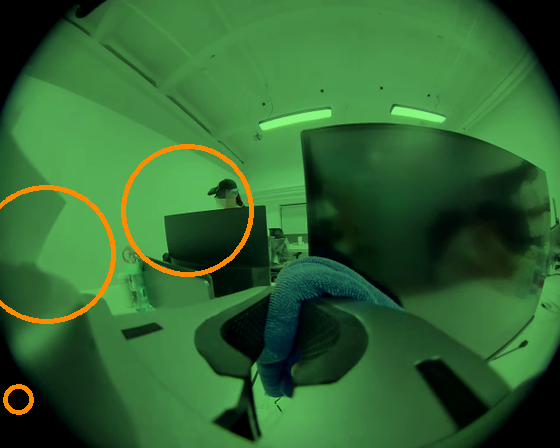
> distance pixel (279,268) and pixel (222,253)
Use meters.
2.06 m.
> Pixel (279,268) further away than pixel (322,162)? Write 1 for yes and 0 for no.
1
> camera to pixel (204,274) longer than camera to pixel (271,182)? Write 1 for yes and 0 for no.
0
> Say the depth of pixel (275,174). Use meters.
3.28 m.
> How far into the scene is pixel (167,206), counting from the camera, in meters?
1.45 m.
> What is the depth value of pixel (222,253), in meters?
0.51 m.
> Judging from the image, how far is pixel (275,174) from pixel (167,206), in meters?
2.49 m.
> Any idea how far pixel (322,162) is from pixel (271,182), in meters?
3.38 m.
